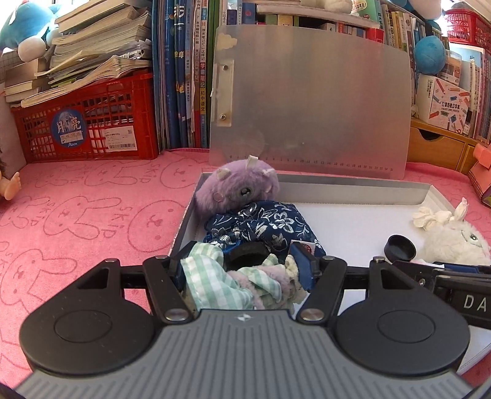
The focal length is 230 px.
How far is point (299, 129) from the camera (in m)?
0.315
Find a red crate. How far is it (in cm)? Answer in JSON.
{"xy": [120, 103], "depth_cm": 29.9}
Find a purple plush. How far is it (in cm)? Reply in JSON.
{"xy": [242, 182], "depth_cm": 18.5}
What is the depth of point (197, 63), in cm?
29.3
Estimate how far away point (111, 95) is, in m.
0.293
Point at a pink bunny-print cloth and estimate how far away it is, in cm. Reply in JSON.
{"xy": [74, 215], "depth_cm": 21.8}
